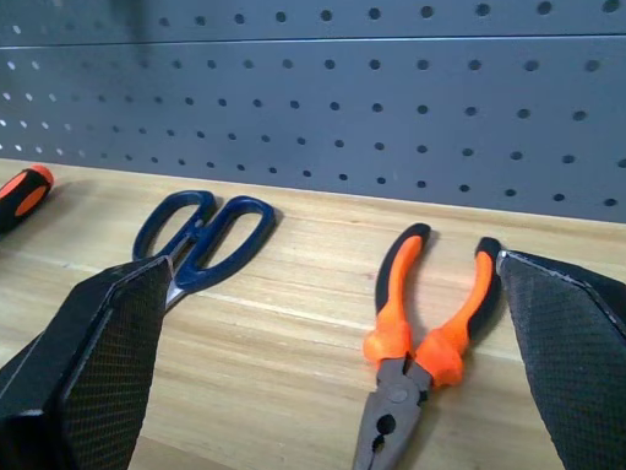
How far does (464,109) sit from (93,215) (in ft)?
0.816

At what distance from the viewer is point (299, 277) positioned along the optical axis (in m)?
0.257

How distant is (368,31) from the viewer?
245 millimetres

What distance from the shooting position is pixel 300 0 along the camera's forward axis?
0.801ft

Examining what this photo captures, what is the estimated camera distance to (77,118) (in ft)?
1.162

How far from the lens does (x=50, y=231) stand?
325 mm

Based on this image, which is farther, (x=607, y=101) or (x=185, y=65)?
(x=185, y=65)

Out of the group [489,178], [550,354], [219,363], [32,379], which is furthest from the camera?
[489,178]

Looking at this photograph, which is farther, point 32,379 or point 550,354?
point 550,354

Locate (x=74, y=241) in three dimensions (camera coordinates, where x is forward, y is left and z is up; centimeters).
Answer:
(31.3, 15.8, -0.4)

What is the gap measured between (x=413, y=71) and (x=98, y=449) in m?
0.230

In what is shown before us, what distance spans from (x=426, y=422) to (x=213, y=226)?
0.171 m

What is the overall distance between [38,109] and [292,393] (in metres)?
0.305

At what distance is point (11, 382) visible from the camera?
0.060 metres

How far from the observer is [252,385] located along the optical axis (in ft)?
0.694

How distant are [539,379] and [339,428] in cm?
11.7

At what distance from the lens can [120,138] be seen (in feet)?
1.156

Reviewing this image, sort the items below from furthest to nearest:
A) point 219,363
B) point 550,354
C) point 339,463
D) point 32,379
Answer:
point 219,363
point 339,463
point 550,354
point 32,379

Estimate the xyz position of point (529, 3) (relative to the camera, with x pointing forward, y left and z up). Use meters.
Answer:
(0.214, -0.093, 0.100)

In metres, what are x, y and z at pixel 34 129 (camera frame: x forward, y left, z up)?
(0.381, 0.225, 0.085)

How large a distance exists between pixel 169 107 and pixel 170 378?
0.597 feet

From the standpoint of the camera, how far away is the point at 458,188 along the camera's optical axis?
0.939ft

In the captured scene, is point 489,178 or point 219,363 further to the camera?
point 489,178
